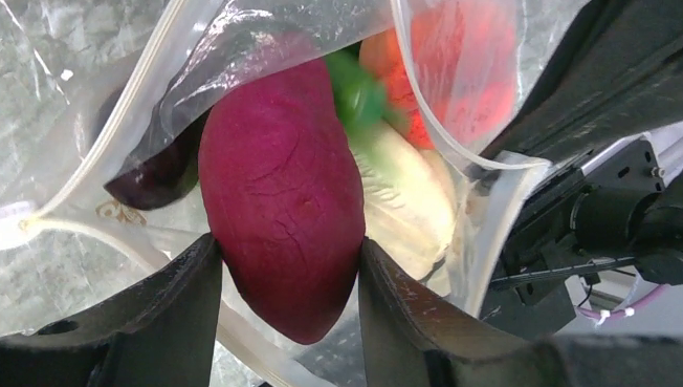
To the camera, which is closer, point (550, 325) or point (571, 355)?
point (571, 355)

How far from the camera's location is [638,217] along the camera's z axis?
0.374 meters

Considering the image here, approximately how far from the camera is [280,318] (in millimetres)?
131

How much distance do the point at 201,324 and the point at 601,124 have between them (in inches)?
4.66

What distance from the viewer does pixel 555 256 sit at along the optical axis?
1.373 feet

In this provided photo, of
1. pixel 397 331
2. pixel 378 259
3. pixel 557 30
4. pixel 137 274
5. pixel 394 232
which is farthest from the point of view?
pixel 557 30

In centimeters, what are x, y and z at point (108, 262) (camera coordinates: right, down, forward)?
(-15.7, 4.7, 29.3)

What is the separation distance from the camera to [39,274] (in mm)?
278

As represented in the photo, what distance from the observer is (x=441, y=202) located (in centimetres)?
22.0

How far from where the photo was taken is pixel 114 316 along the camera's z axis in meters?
0.079

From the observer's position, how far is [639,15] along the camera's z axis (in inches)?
4.50

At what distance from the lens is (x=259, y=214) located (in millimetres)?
125

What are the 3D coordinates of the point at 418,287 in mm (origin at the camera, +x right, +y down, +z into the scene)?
(17, 21, 101)

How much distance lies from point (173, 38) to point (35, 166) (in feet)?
0.663

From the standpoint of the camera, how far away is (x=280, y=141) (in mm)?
130

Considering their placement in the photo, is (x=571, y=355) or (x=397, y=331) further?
(x=397, y=331)

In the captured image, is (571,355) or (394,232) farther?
(394,232)

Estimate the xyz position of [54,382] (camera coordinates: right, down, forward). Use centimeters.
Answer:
(-3.1, 2.1, 4.7)

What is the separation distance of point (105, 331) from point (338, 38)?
120mm

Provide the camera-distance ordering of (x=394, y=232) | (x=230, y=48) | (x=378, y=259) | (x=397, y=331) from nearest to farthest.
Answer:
(x=397, y=331) < (x=378, y=259) < (x=230, y=48) < (x=394, y=232)

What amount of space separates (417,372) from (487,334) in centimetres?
1.6

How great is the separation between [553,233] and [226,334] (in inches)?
13.68

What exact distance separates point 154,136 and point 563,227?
0.383m
